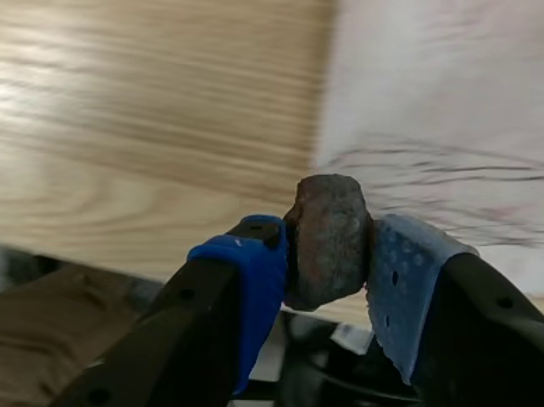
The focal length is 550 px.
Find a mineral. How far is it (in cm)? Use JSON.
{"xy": [330, 239], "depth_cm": 14.1}
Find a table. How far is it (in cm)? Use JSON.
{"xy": [25, 53], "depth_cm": 13.4}
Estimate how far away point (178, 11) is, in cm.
12.2
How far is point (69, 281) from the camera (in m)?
0.634
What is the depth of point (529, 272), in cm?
13.3
